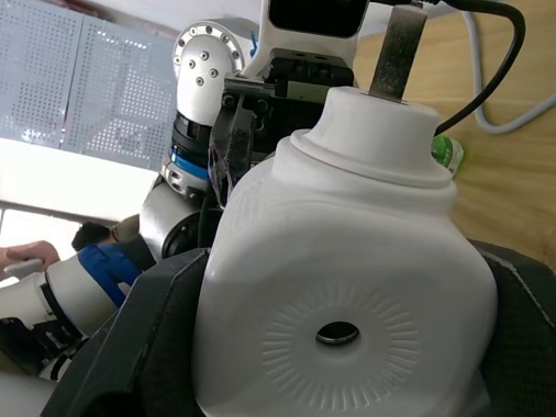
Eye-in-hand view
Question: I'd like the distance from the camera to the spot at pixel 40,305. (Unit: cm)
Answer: Approximately 30.9 centimeters.

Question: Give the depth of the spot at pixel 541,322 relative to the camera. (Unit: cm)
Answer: Approximately 6.4 centimeters.

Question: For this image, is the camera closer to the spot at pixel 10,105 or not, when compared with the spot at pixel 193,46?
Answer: Nope.

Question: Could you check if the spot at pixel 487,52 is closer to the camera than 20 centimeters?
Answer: Nope.

